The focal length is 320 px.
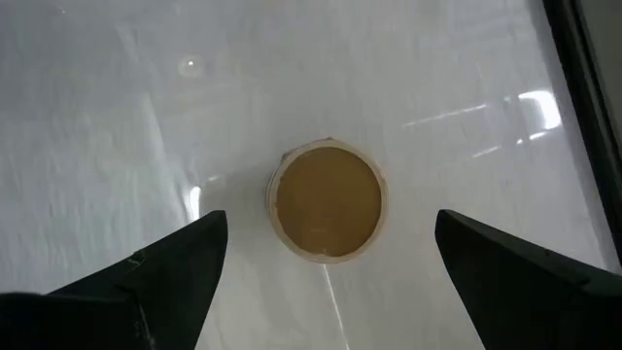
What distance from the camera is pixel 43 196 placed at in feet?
0.742

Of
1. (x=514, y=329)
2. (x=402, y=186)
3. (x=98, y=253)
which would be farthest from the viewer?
(x=402, y=186)

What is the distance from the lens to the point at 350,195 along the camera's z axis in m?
0.151

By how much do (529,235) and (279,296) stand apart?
0.776 feet

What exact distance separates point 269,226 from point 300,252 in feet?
0.362

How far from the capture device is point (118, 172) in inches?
9.24

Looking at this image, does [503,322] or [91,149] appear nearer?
[503,322]

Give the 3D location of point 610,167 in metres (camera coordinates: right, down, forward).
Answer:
(0.290, -0.007, 0.300)

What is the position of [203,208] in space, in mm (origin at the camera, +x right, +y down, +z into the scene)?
(-80, 26, 244)

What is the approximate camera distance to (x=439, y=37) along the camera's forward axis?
281 millimetres

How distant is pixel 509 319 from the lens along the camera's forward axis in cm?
7.5

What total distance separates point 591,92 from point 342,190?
1.001 feet

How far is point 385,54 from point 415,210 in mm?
137

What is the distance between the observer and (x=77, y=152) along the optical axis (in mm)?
231

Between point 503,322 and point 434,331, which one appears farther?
point 434,331

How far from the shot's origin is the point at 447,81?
28.2 cm

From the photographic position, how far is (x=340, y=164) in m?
0.151

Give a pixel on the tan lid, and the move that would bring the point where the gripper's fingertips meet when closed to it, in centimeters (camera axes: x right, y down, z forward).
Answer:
(327,202), offset (-0.2, -0.6, 4.0)
